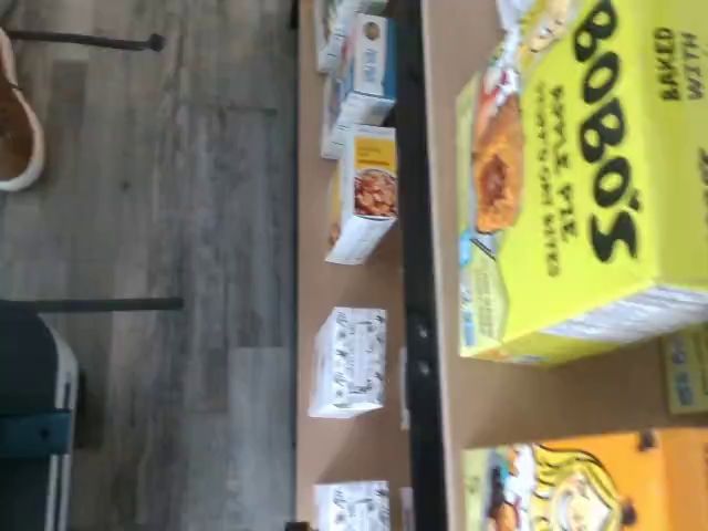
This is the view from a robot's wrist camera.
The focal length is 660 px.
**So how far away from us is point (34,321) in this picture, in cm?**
67.9 cm.

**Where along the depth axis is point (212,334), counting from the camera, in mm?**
1041 mm.

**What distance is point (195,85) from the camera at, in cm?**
116.3 cm.

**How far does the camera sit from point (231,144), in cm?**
114.3 cm.

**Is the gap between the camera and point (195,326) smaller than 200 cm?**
Yes.

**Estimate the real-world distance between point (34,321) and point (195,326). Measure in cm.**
36.9 cm.

